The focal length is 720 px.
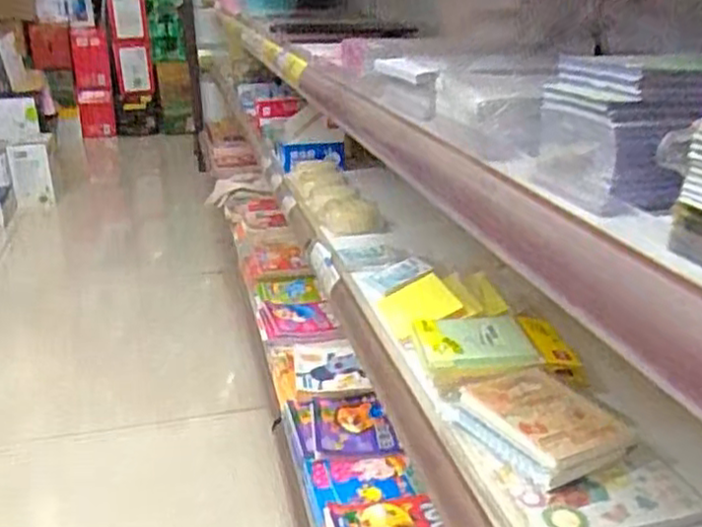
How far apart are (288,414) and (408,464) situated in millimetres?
210

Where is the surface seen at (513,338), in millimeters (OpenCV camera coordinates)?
(158, 73, 708)

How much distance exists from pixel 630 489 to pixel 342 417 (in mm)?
593

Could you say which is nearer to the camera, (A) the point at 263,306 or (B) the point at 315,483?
(B) the point at 315,483

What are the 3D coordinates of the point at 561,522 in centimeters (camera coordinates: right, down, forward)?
(14.9, 18.3, 51.4)

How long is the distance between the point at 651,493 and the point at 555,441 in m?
0.077

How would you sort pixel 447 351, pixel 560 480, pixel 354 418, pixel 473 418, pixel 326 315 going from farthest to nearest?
pixel 326 315 > pixel 354 418 > pixel 447 351 > pixel 473 418 > pixel 560 480

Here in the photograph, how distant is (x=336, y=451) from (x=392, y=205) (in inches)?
15.57

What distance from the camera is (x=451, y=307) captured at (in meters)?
0.781

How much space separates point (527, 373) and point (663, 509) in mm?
163

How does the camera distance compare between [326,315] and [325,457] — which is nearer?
[325,457]

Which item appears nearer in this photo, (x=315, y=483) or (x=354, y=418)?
(x=315, y=483)

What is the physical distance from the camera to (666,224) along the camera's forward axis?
1.093 feet

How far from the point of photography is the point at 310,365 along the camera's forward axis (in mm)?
1220

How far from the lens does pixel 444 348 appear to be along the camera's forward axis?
685mm

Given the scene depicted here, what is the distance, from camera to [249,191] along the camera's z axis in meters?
2.366

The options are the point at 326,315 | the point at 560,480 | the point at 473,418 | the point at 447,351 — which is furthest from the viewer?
the point at 326,315

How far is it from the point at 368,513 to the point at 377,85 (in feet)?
1.635

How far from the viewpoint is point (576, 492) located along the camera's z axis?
0.543m

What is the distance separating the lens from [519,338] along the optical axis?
70.9cm

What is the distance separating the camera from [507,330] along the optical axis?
72.7cm

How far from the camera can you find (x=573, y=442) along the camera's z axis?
55.3 centimetres

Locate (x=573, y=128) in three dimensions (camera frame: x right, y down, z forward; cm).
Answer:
(12.4, -7.5, 40.4)
